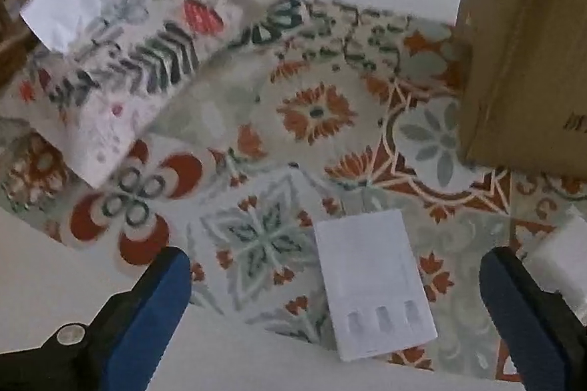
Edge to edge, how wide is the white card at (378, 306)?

4.8 cm

